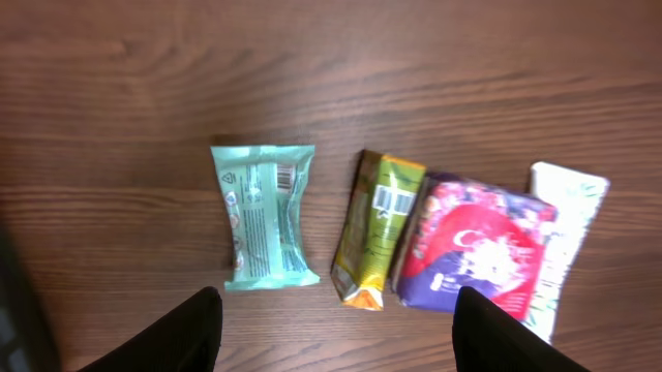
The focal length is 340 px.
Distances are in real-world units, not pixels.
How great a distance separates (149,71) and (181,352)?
27.7 cm

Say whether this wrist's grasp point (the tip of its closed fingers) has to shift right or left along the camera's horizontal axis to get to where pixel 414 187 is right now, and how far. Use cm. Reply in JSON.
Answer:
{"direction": "right", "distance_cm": 6.6}

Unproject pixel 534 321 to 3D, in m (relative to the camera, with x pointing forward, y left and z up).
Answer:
(0.331, -0.200, -0.134)

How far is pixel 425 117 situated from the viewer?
325 millimetres

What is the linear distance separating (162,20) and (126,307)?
26.0 cm

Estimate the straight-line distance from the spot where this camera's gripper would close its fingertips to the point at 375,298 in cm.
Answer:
20.0

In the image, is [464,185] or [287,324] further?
[287,324]

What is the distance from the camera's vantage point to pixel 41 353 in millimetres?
285

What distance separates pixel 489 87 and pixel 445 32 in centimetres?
7.0

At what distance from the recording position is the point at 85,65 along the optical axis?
0.899 ft

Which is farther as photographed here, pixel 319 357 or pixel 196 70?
pixel 319 357

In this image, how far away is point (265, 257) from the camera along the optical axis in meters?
0.294

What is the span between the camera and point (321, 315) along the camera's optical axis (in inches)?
13.52

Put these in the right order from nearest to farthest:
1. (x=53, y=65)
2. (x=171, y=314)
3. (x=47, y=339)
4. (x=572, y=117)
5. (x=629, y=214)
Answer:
(x=171, y=314), (x=53, y=65), (x=47, y=339), (x=572, y=117), (x=629, y=214)

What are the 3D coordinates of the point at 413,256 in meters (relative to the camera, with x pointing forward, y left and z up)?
(0.294, -0.070, -0.061)

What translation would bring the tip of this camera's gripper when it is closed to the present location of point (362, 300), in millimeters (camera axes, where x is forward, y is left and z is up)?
(187, -26, -61)

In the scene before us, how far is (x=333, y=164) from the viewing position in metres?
0.319

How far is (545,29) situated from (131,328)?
495mm

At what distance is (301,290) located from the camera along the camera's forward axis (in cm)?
33.5

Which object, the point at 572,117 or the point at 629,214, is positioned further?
the point at 629,214

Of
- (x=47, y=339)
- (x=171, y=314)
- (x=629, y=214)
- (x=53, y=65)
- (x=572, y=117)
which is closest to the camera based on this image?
(x=171, y=314)

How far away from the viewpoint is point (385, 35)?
307mm

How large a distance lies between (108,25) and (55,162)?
0.124m

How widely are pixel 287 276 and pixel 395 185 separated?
127 mm

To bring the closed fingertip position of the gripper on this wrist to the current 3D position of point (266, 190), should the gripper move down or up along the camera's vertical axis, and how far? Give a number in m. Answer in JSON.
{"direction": "up", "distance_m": 0.031}

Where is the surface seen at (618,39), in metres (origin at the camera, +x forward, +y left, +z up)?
(0.342, -0.294, 0.152)

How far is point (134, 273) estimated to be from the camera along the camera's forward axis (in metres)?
0.308
